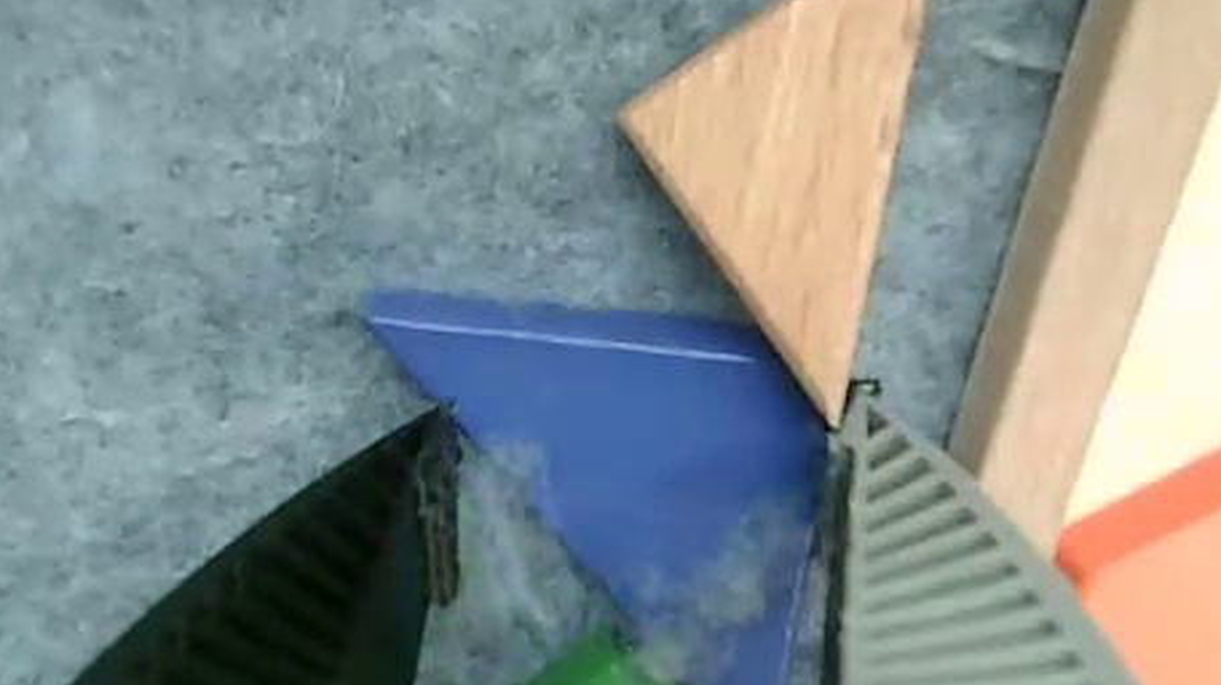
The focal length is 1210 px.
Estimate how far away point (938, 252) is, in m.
0.121
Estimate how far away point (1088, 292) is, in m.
0.111
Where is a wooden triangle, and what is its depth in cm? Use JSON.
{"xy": [793, 148], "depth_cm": 10.8}
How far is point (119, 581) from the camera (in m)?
0.133
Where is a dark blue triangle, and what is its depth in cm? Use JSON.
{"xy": [593, 375], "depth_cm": 12.1}
